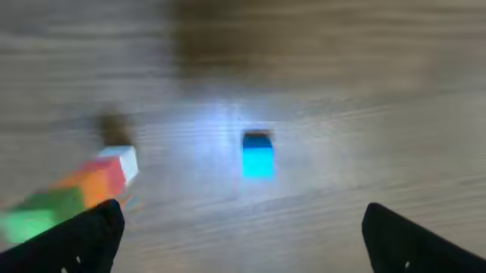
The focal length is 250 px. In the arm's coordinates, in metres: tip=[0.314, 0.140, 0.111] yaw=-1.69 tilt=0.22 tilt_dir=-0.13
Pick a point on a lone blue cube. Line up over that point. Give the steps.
Lone blue cube: at (258, 156)
Going straight down, the gripper lands at: (243, 132)
Error right in the image: about 0.013 m
Error up in the image: about -0.013 m
Image right, in the arm's axes = (cos(yaw), sin(yaw)) = (cos(-1.69), sin(-1.69)) = (-0.119, -0.993)
Image up, in the arm's axes = (-sin(yaw), cos(yaw)) = (0.993, -0.119)
Move = error right * image right + error up * image up = 0.013 * (-0.119, -0.993) + (-0.013) * (0.993, -0.119) = (-0.014, -0.011) m
New position = tip + move = (0.314, 0.140) + (-0.014, -0.011) = (0.300, 0.129) m
Length of the move = sqrt((-0.014)^2 + (-0.011)^2) = 0.018 m
Lined up before the move (within 0.02 m)? 0.018 < 0.02, so yes
